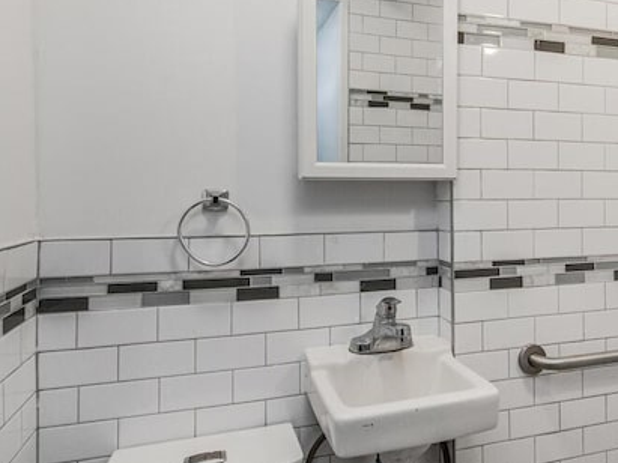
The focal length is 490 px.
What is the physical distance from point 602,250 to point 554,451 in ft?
2.07

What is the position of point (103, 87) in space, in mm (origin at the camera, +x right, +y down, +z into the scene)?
(-517, -368, 1282)

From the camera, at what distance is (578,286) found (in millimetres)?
1476

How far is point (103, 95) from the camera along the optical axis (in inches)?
50.6

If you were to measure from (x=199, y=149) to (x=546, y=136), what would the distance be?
101cm

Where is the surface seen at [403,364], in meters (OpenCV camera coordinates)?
(0.27, 0.37, 1.40)

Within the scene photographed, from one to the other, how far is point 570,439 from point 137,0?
1764mm

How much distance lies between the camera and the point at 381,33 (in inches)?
51.3

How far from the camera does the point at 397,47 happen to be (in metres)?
1.31

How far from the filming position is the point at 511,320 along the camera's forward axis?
144cm

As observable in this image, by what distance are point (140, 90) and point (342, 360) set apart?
34.8 inches

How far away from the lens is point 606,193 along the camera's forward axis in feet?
4.83

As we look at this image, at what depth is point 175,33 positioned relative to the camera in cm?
130

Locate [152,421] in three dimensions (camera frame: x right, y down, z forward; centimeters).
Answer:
(-39, 48, 137)

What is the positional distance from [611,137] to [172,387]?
1.48 metres

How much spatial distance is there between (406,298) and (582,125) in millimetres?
765

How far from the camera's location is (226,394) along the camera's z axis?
4.59 feet

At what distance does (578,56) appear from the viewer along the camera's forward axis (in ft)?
4.63
